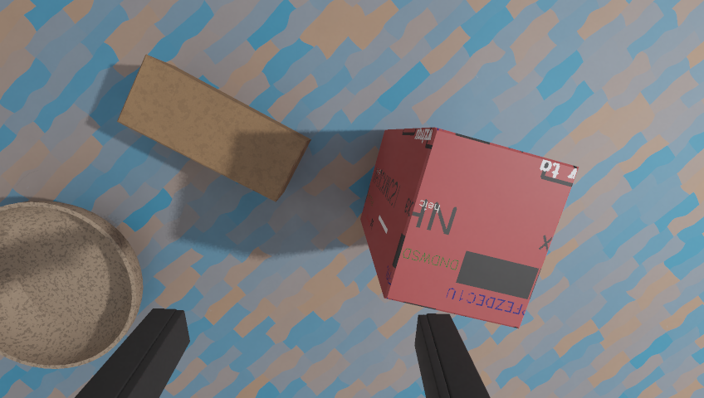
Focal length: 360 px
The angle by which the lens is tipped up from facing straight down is 11°.
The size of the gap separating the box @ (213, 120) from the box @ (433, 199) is 44 mm.
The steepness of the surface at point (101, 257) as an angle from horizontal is 0°.
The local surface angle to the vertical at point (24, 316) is 42°.
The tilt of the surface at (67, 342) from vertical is 35°.
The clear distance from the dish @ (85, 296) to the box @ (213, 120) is 58 mm.
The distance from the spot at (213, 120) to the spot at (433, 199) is 129 mm.
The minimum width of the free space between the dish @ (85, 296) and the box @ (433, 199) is 136 mm.
